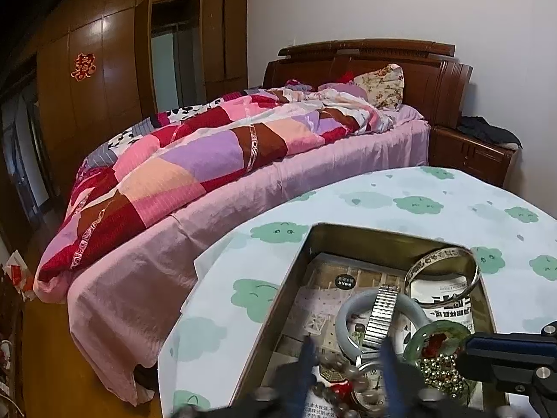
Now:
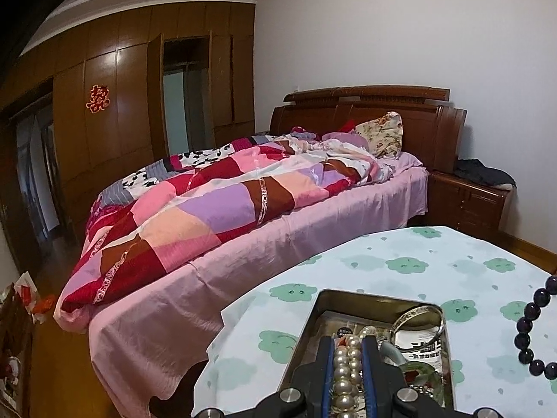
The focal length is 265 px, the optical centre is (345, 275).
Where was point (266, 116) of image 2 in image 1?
[260, 71]
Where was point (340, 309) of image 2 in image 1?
[339, 250]
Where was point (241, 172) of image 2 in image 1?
[231, 120]
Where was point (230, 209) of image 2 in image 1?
[216, 155]
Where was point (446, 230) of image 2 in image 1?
[459, 174]
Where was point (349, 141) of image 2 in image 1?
[347, 91]
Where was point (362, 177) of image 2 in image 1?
[360, 126]
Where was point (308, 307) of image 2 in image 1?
[297, 247]
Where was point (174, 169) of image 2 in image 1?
[161, 125]
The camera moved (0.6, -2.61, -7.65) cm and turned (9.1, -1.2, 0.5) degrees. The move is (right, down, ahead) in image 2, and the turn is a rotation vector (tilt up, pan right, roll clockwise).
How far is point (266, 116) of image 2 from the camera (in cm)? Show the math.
Match in image 1: (260, 71)
Lens distortion: too large to triangulate
Estimated depth ~ 287.5 cm
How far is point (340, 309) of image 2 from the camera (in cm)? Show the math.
Match in image 1: (339, 250)
Lens distortion: small
Corrected for the turn = (339, 250) rotated by (-9.1, 1.2, -0.5) degrees = (345, 292)
Disparity in y = 292 - 309 = -17 px
Pixels from centre = 292 - 275 = 17 px
Depth = (focal length * move down - pixels from centre * move ahead) / disparity = (265 * (-2.61) - 17 * (-7.65)) / (-17) = (-691.65 - (-130.05)) / (-17) = -561.6 / (-17) = 33.0 cm
